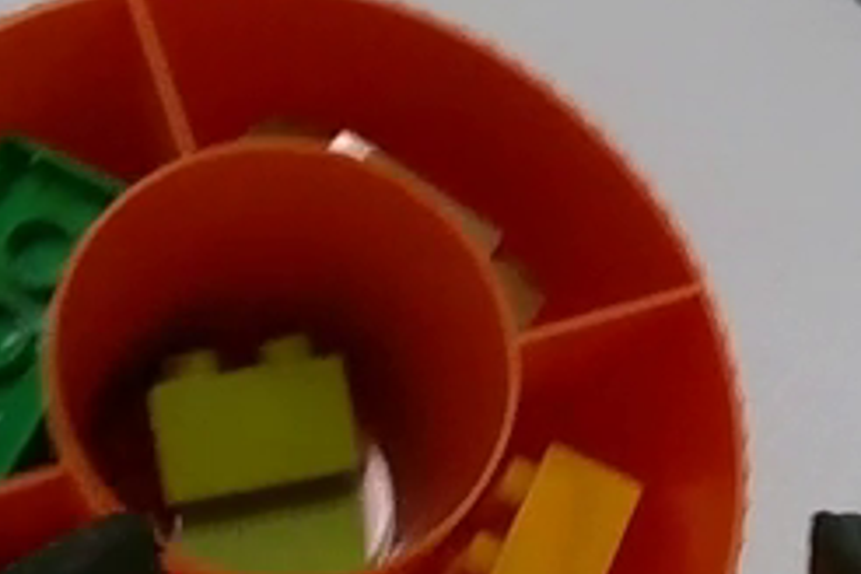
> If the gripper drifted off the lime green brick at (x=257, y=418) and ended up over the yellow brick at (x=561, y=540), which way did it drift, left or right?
Right
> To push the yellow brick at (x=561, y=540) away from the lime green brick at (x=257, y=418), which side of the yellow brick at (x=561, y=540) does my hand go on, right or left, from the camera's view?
Left
